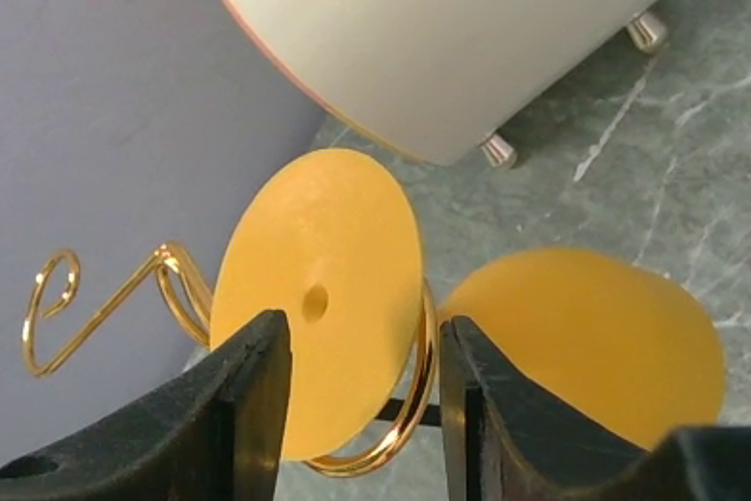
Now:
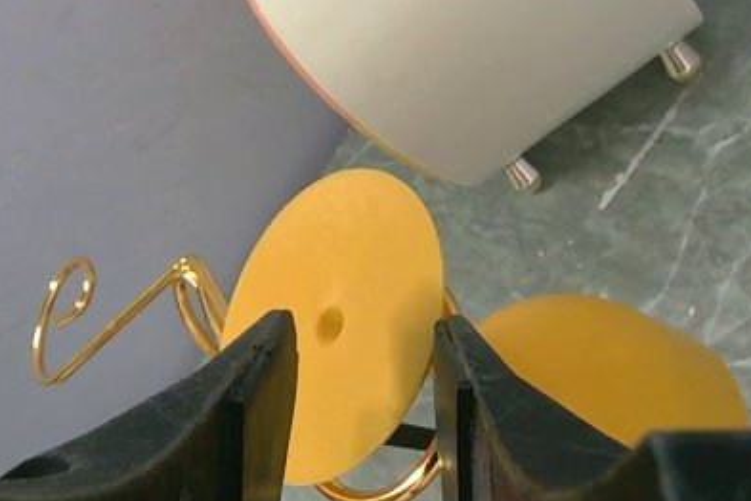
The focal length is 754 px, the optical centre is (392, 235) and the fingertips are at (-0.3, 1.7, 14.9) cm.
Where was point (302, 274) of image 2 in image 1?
[285, 255]
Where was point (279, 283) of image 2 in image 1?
[263, 265]
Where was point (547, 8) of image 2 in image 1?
out of view
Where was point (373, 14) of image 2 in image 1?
out of view
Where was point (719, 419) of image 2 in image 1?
[700, 376]
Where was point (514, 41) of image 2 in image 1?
[481, 19]
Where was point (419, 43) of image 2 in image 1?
[387, 25]
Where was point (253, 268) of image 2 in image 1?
[235, 251]
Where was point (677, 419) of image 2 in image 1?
[658, 377]
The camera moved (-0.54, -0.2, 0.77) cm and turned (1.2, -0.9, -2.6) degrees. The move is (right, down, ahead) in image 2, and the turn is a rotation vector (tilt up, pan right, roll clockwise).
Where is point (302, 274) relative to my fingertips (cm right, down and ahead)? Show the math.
In image 1: (285, 255)
Lens distortion: small
Corrected for the turn = (285, 255) rotated by (-1.2, 0.9, 2.6) degrees = (296, 266)
Shift in y = 266 − 274 = -8 px, too small to triangulate
Depth ≈ 18.9 cm
Right of the camera = (x − centre x) × depth ÷ focal length = (302 − 392) × 18.9 ÷ 754 = -2.3 cm
Down from the camera = (y − centre y) × depth ÷ focal length = (274 − 235) × 18.9 ÷ 754 = 1.0 cm
From the fingertips = (right, down, depth) − fingertips = (-2.3, 1.0, 18.9) − (-0.3, 1.7, 14.9) = (-2.0, -0.7, 4.0) cm
Would the fingertips close on that exact spot? no
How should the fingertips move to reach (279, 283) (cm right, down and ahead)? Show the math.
In image 1: (263, 265)
Lens distortion: small
Corrected for the turn = (263, 265) rotated by (-1.2, 0.9, 2.6) degrees = (273, 275)
Shift in y = 275 − 283 = -8 px, too small to triangulate
Depth ≈ 19.3 cm
Right of the camera = (x − centre x) × depth ÷ focal length = (279 − 392) × 19.3 ÷ 754 = -2.9 cm
Down from the camera = (y − centre y) × depth ÷ focal length = (283 − 235) × 19.3 ÷ 754 = 1.2 cm
From the fingertips = (right, down, depth) − fingertips = (-2.9, 1.2, 19.3) − (-0.3, 1.7, 14.9) = (-2.6, -0.5, 4.4) cm
Would the fingertips close on that exact spot? no
